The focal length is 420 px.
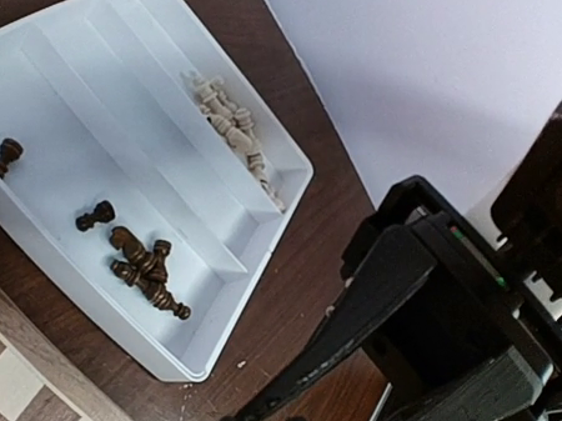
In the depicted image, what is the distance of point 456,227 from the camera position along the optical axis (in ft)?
0.462

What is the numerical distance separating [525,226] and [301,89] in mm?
520

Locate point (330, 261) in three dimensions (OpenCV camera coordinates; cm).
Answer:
(5.9, 6.1, 49.6)

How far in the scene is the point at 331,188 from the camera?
55.6cm

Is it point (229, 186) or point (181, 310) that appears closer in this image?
point (181, 310)

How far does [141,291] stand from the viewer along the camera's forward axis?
28.6cm

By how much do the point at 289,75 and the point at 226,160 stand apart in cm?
24.8

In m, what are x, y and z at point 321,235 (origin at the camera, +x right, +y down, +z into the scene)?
(0.048, 0.030, 0.500)

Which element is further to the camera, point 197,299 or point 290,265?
point 290,265

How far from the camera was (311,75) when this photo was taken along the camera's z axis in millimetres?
673

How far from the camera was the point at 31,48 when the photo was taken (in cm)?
26.5

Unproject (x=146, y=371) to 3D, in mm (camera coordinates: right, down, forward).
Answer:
(-95, 115, 274)

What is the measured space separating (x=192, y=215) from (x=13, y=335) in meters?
0.162

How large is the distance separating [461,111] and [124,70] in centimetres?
46.7

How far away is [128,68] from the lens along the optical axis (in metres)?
0.342

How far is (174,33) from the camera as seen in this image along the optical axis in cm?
39.3

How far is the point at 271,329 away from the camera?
1.266 feet

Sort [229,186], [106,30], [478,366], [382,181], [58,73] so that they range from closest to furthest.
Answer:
1. [478,366]
2. [58,73]
3. [106,30]
4. [229,186]
5. [382,181]

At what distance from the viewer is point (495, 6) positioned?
0.494 meters

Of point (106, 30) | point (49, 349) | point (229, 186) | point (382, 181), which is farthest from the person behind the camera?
point (382, 181)

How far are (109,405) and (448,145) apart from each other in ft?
1.849

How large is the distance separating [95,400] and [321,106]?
20.02 inches

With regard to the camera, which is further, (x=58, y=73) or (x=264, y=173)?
(x=264, y=173)
